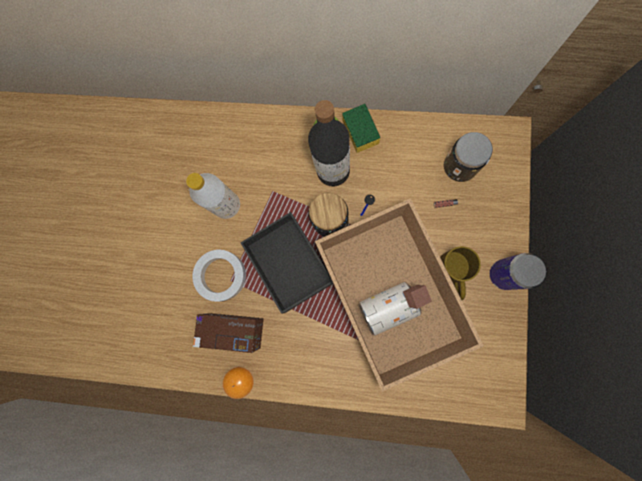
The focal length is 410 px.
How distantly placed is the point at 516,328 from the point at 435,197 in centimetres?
32.2

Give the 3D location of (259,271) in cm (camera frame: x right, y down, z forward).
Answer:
(-12.9, 6.5, 85.5)

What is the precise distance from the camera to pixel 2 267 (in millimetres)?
951

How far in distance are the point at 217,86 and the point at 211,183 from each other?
18.04 inches

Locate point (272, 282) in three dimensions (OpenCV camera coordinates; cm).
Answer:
(-10.6, 9.2, 89.1)

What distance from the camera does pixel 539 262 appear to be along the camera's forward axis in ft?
2.44

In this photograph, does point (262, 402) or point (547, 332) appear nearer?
point (547, 332)

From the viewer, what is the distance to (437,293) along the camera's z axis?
0.86 m

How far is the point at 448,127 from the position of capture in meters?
0.92

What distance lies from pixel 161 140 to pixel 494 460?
144.8 centimetres

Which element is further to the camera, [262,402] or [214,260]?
[262,402]

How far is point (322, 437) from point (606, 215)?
1113 mm

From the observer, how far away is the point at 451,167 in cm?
85.2

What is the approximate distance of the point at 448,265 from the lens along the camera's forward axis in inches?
34.11

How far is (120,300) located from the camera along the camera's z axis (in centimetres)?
91.7

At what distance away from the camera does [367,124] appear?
2.929 feet

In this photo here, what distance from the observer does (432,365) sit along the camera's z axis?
73.0 cm

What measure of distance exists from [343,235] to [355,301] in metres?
0.16

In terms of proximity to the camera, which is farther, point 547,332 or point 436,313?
point 547,332

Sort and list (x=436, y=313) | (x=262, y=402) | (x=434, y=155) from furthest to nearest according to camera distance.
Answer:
(x=262, y=402) → (x=434, y=155) → (x=436, y=313)

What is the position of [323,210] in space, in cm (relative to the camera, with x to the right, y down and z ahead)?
(0.4, -6.0, 80.8)

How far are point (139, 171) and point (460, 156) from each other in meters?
0.72

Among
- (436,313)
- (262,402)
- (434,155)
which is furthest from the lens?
(262,402)
